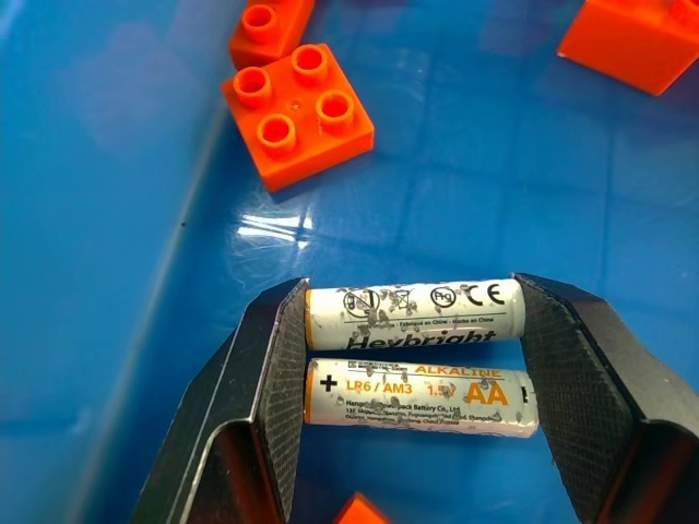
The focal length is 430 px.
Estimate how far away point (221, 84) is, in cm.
11.2
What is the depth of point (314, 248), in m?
0.11
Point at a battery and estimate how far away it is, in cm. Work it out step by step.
Position in the image: (457, 399)
Opposite edges: (306, 390), (536, 404)
Apparent size = sqrt((536 - 306)^2 + (404 - 390)^2) = 230 px
True size: about 4.9 cm
Distance from the camera = focal length * true size / apparent size = 430 * 4.9 / 230 = 9.2 cm
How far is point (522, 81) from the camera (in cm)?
12.6
